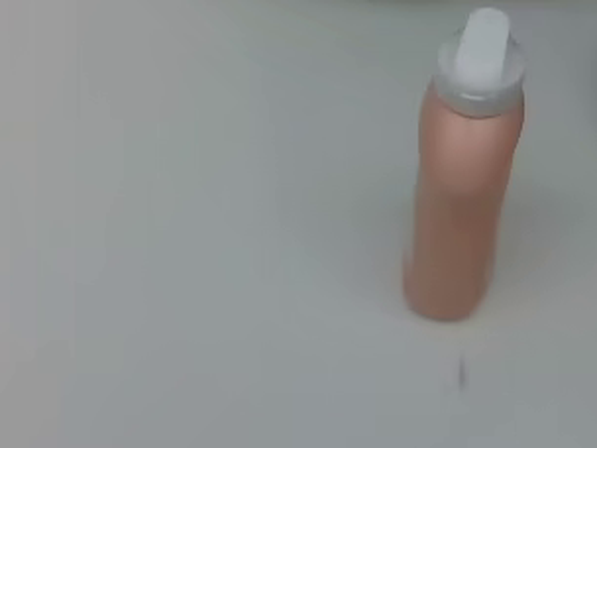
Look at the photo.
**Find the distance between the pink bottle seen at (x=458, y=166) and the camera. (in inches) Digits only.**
14.2

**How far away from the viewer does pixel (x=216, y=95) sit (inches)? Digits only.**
19.5

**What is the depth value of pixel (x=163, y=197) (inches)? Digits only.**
18.3

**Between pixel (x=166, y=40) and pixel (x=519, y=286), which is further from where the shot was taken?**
pixel (x=166, y=40)

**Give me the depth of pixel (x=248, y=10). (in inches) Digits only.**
20.7

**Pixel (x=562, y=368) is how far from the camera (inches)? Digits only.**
16.5

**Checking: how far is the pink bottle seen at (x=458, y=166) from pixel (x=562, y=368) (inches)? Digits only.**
4.0

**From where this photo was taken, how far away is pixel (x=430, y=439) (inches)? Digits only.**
15.9

